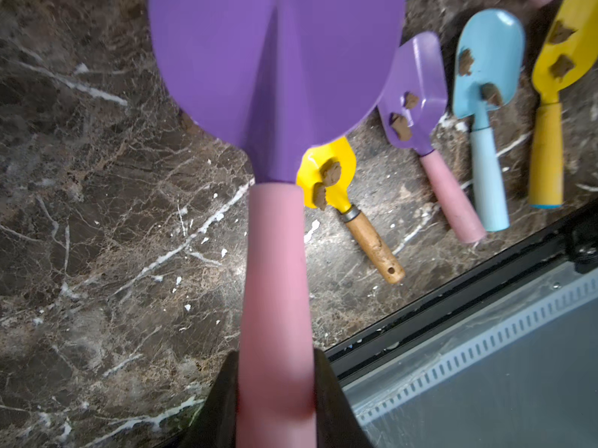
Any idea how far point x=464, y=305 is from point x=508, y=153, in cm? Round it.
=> About 18 cm, straight-line.
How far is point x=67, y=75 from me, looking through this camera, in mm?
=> Roughly 188 mm from the viewpoint.
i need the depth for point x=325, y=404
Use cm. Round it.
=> About 6 cm from the camera.
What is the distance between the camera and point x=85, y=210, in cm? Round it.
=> Estimated at 21 cm.
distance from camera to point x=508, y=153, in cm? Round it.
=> It's roughly 31 cm from the lens.
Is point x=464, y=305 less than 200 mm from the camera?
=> No.
